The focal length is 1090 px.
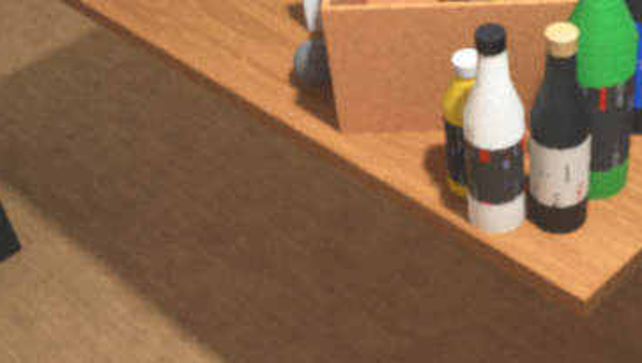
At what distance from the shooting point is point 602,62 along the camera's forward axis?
40.80 inches

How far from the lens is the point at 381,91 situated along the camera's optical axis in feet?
4.09

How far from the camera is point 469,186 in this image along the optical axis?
3.674 feet

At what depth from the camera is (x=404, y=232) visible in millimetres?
2240

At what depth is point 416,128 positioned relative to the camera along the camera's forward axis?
1.28 m

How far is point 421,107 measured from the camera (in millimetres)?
1255

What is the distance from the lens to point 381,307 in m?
2.10

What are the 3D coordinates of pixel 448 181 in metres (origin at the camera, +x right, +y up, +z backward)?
(0.141, 0.000, -1.203)

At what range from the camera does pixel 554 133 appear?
1.03m
